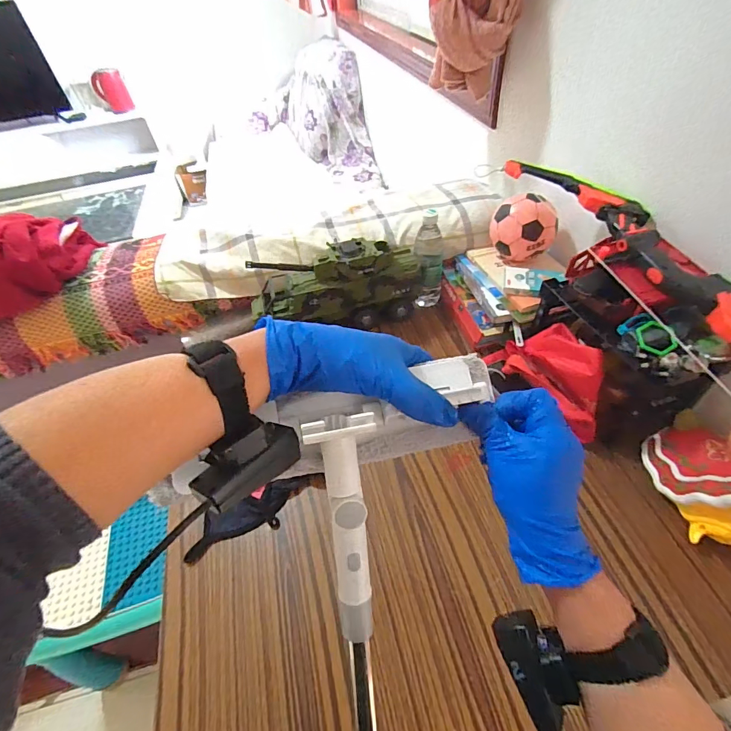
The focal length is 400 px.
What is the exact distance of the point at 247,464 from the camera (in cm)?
25.4

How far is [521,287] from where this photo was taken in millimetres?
806

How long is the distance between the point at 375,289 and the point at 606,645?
0.692m

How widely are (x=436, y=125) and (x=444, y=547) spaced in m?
2.110

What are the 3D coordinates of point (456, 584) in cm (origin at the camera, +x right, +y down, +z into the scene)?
(12.8, 30.9, 56.3)

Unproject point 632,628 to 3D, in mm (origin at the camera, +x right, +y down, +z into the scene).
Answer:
(180, 176, 269)

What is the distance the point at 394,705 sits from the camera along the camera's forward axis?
1.593 ft

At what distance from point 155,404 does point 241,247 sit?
74.4 centimetres

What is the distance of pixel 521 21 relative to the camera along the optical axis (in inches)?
33.55

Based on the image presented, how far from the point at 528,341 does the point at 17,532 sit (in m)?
0.766

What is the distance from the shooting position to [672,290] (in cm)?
59.3

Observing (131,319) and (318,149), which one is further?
(318,149)

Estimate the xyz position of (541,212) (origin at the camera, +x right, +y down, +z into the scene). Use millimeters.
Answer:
(348, -303, 789)

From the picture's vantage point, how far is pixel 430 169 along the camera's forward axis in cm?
213.1

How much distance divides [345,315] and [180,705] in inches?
26.85

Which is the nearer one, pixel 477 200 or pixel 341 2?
pixel 477 200

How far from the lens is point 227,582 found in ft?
1.945

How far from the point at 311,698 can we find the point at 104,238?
2.333 m

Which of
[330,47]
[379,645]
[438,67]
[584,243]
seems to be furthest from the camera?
[330,47]

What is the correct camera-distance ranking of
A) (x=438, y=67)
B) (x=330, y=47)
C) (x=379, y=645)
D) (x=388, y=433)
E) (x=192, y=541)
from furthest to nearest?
(x=330, y=47) > (x=438, y=67) > (x=192, y=541) > (x=379, y=645) > (x=388, y=433)

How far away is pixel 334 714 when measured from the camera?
48.7 cm

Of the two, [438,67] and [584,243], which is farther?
[438,67]

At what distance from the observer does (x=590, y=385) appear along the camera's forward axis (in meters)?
0.635
